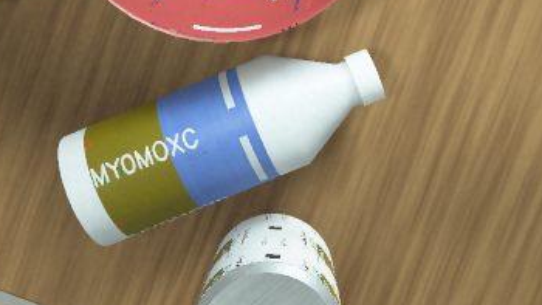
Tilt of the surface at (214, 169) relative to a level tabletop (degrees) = 23
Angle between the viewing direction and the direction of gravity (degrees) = 8
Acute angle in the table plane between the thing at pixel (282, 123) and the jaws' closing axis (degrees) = 22
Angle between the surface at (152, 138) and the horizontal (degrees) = 27
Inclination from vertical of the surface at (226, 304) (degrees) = 90
